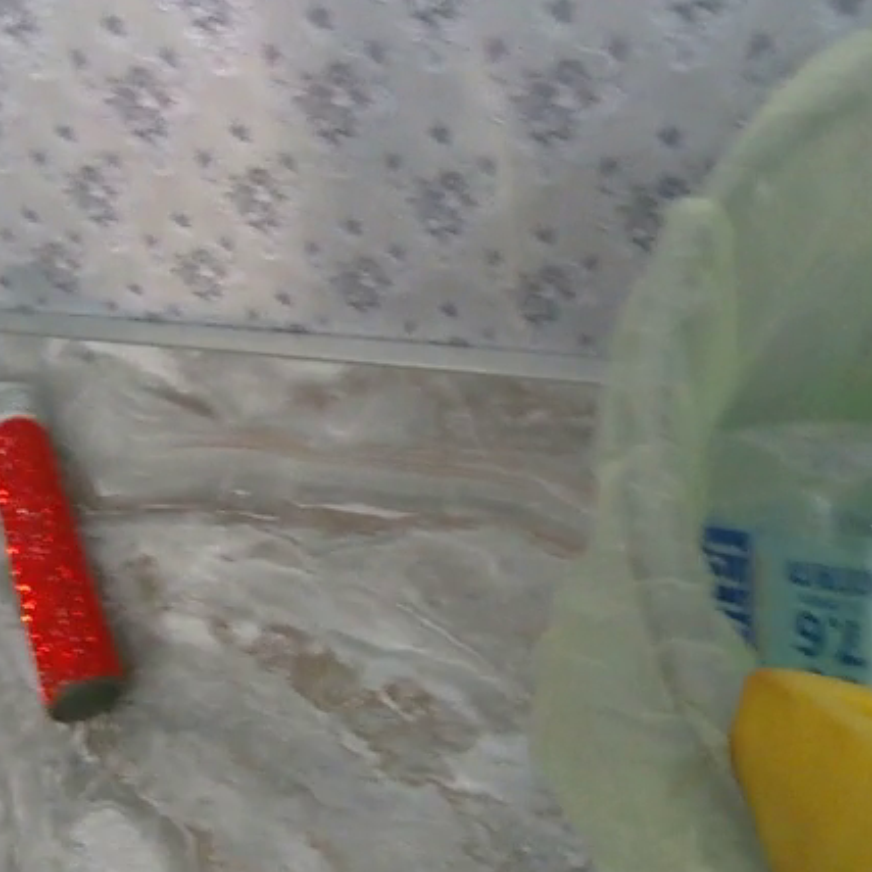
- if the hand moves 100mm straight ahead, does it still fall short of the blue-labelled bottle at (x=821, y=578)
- Nope.
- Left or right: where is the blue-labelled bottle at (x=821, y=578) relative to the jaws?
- Right.
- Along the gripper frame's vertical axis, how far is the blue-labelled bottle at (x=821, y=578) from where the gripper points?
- Down by 40mm.
